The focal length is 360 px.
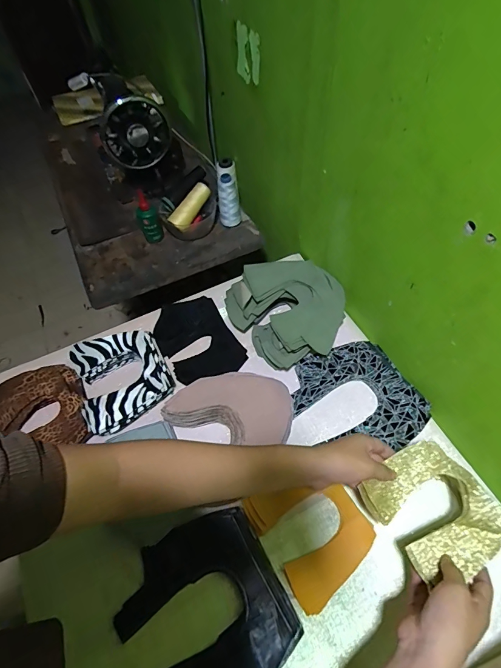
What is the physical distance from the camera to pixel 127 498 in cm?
31.3

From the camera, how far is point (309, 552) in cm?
46.1

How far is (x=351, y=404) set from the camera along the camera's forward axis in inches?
22.29

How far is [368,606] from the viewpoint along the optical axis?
0.430 m

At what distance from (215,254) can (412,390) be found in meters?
0.465

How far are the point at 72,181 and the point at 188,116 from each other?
422 millimetres

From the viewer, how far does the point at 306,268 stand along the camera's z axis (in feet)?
2.109

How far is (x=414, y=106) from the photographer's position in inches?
14.35

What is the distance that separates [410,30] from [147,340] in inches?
20.39

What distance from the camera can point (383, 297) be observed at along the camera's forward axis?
543mm

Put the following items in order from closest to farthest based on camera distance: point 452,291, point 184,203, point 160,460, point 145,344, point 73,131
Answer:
point 160,460 < point 452,291 < point 145,344 < point 184,203 < point 73,131

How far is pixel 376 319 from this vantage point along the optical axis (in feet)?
1.905

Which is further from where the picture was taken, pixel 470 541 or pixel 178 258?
pixel 178 258

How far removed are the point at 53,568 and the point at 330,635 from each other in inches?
13.68

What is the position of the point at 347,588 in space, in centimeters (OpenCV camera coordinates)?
(11.8, 31.2, 44.0)

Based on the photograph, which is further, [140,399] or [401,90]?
[140,399]

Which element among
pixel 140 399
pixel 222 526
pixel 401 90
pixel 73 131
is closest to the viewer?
pixel 401 90

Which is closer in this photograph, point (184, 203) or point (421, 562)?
point (421, 562)

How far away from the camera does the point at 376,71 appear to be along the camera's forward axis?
387mm

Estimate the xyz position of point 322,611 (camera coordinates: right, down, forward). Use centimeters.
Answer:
(8.5, 33.0, 42.8)

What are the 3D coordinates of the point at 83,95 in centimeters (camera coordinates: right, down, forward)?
(-51.5, -73.6, 111.1)

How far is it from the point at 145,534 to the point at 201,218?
0.590 metres

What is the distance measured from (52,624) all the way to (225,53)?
0.908m
